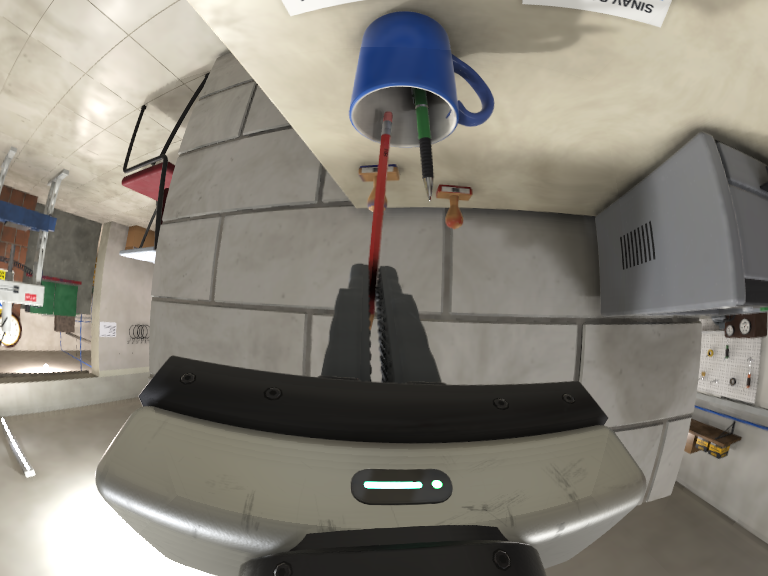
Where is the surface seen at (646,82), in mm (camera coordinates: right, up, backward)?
(265, 207, -177)

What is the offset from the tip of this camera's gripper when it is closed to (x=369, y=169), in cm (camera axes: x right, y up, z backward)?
(-1.5, 18.0, -24.4)

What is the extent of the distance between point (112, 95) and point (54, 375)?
3.720m

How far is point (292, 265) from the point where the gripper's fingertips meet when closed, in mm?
531

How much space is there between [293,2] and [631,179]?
527 millimetres

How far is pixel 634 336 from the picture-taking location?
20.67 inches

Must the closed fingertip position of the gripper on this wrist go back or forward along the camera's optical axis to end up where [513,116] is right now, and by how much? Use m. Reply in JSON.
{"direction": "forward", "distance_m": 0.090}

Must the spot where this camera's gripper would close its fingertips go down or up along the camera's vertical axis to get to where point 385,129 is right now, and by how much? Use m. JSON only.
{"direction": "up", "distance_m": 0.117}

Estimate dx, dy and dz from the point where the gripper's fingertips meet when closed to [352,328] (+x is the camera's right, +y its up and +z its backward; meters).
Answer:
(-0.005, -0.021, 0.086)

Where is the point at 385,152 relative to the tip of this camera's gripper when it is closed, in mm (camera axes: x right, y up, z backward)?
(9, 97, -5)

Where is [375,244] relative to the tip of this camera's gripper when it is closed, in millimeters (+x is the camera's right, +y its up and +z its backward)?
(2, 25, 0)

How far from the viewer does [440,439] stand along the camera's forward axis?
63 millimetres

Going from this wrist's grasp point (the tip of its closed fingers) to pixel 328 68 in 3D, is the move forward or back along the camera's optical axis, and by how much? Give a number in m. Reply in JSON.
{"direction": "forward", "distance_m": 0.037}

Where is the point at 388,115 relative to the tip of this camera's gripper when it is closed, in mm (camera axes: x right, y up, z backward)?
(11, 131, -8)

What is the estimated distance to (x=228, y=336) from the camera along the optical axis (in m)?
0.711

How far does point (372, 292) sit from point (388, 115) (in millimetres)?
140

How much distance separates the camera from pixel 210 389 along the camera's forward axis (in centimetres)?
6.5

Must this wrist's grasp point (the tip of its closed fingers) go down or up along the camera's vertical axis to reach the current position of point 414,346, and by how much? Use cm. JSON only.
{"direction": "down", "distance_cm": 2.7}

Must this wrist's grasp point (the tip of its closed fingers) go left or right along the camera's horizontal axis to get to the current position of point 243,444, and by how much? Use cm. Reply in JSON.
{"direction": "left", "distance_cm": 2.0}

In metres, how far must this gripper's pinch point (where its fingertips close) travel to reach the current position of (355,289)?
0.049
